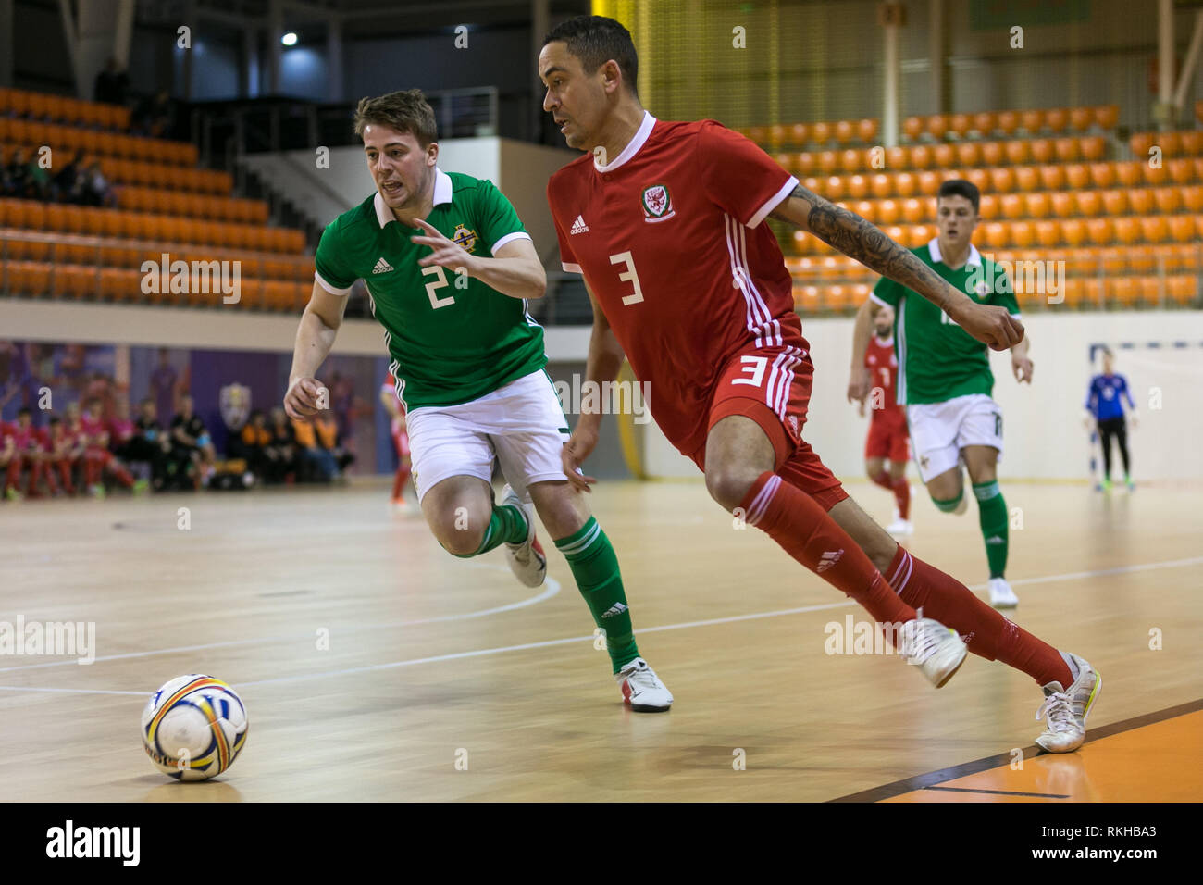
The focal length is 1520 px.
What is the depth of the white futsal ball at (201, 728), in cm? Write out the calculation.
Edges: (140, 726), (248, 726)
Actual size ≈ 30.2 cm
Size in the image = 248 − 140 = 108 px
Depth = focal length × actual size ÷ size in the image = 1520 × 30.2 ÷ 108 = 425.0 cm
